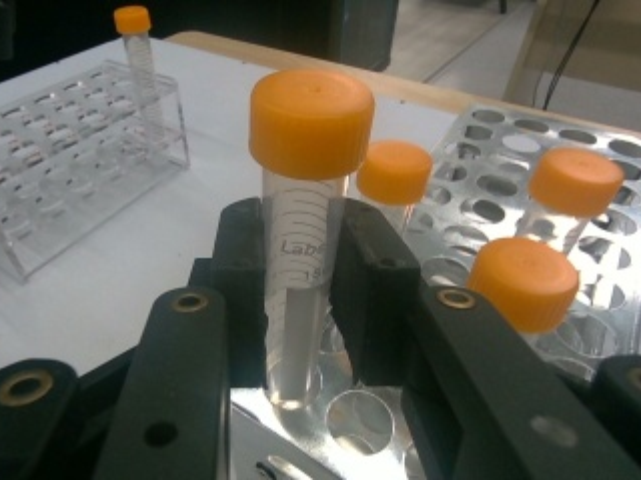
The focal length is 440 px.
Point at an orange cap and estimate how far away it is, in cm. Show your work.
Position in the image: (311, 105)
Endpoints: (251, 125), (369, 125)
Size in pixels = 369 - 251 = 118 px
Physical size: about 1.7 cm
Depth = focal length * physical size / size in pixels = 440 * 1.7 / 118 = 6.3 cm
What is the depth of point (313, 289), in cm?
8.8
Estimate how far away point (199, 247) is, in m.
0.289
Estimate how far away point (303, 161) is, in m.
0.063
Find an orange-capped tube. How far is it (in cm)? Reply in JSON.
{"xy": [577, 179], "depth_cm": 11.6}
